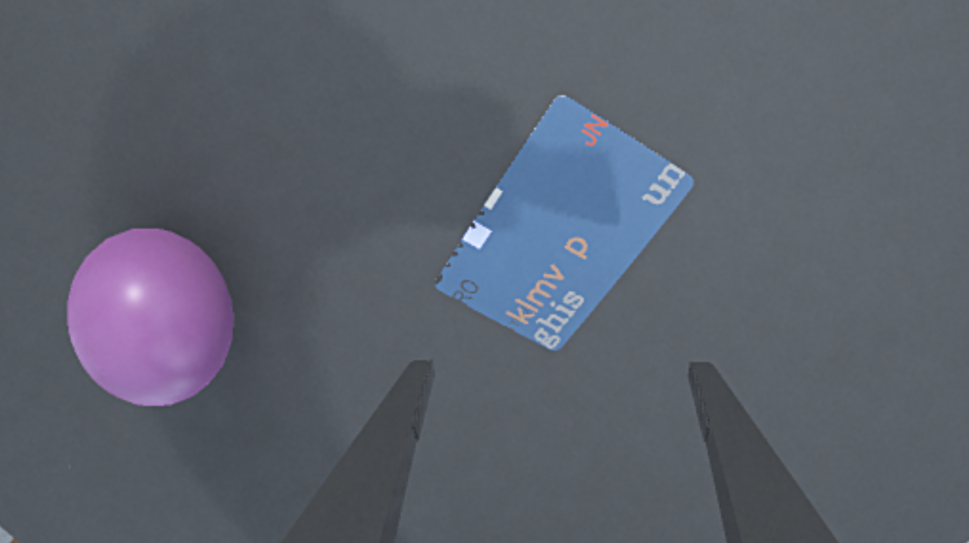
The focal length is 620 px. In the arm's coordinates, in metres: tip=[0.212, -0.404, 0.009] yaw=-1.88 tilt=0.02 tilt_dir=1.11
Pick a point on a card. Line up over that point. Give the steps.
Card: pixel (563, 225)
Going straight down, the gripper lands at: (566, 239)
Gap right in the image ≈ -0.002 m
Gap up in the image ≈ 0.005 m
Image right, in the arm's axes = (cos(yaw), sin(yaw)) = (cos(-1.88), sin(-1.88)) = (-0.304, -0.953)
Image up, in the arm's axes = (-sin(yaw), cos(yaw)) = (0.953, -0.304)
Move = gap right * image right + gap up * image up = -0.002 * (-0.304, -0.953) + 0.005 * (0.953, -0.304) = (0.005, 0.000) m
Target = tip + move = (0.212, -0.404) + (0.005, 0.000) = (0.217, -0.404) m
Distance to move = sqrt(0.005^2 + 0.000^2) = 0.005 m
Lined up to begin with (within 0.02 m)? 0.005 < 0.02, so yes
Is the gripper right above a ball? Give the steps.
Ball: pixel (149, 317)
Going straight down, the gripper lands at: (566, 239)
Gap right in the image ≈ -0.135 m
Gap up in the image ≈ -0.005 m
Image right, in the arm's axes = (cos(yaw), sin(yaw)) = (cos(-1.88), sin(-1.88)) = (-0.304, -0.953)
Image up, in the arm's axes = (-sin(yaw), cos(yaw)) = (0.953, -0.304)
Move = gap right * image right + gap up * image up = -0.135 * (-0.304, -0.953) + (-0.005) * (0.953, -0.304) = (0.036, 0.130) m
Target = tip + move = (0.212, -0.404) + (0.036, 0.130) = (0.248, -0.274) m
Distance to move = sqrt(0.036^2 + 0.130^2) = 0.135 m
Lined up (within 0.02 m)? 0.135 >= 0.02, so no
